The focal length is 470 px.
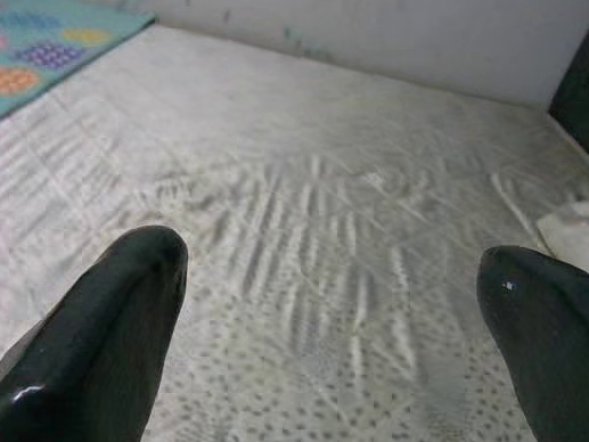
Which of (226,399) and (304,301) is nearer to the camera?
(226,399)

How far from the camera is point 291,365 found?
0.494 meters

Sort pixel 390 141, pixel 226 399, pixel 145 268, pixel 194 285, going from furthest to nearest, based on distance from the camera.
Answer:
1. pixel 390 141
2. pixel 194 285
3. pixel 226 399
4. pixel 145 268

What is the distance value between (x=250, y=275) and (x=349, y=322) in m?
0.139

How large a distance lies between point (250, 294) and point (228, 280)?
1.34 inches

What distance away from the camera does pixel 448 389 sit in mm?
507

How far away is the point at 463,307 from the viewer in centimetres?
62.4

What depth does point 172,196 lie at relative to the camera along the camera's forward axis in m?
0.702

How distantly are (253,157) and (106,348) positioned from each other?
790mm

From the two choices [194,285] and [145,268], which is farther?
[194,285]

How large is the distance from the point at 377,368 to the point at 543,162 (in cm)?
82.4

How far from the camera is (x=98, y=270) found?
0.079 m

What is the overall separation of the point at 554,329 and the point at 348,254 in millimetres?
594

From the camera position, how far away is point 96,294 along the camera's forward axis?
72mm

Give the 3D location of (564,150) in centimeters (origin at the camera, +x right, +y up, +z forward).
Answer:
(69.3, 18.0, 117.2)

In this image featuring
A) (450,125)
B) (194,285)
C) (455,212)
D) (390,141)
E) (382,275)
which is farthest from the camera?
(450,125)

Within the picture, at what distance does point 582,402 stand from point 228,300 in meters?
0.504

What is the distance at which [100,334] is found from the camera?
6.5cm

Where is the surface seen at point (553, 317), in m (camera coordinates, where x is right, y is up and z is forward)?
(0.043, -0.016, 0.075)

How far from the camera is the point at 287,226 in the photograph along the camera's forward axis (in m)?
0.697

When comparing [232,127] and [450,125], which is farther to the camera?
[450,125]

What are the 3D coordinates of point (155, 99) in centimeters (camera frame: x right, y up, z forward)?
(-28.6, 25.0, 96.3)

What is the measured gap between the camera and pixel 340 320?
56.0cm
